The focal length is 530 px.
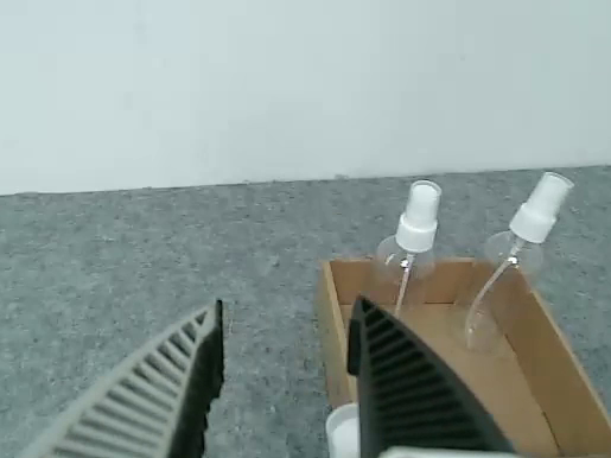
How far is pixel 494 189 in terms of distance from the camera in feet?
1.976

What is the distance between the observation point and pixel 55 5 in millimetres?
401

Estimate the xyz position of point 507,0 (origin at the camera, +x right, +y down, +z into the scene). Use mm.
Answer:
(180, -205, 489)

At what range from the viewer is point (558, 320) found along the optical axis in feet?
1.523

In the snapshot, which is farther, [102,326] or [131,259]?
[131,259]

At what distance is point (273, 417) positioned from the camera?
36.5cm

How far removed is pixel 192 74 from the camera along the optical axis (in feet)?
1.526

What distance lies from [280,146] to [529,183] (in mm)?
290

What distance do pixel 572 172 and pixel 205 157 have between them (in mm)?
427

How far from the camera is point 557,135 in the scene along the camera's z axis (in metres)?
0.619

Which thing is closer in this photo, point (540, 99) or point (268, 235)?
point (268, 235)

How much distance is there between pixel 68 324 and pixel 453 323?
301 mm

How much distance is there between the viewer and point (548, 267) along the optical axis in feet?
1.684

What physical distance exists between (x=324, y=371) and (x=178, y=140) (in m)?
0.258

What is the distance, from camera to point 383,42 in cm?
48.9

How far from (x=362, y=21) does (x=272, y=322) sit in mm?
270

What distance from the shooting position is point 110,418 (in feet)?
0.286

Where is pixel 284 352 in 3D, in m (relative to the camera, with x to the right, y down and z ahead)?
(-0.016, 0.094, 0.405)

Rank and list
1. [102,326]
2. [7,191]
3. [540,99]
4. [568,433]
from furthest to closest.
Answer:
[540,99] → [7,191] → [102,326] → [568,433]

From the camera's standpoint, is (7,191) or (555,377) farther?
(7,191)

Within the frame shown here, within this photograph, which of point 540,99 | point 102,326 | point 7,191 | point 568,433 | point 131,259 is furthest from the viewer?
point 540,99

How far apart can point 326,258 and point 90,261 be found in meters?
0.206

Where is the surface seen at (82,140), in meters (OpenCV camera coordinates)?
(-0.204, -0.081, 0.483)
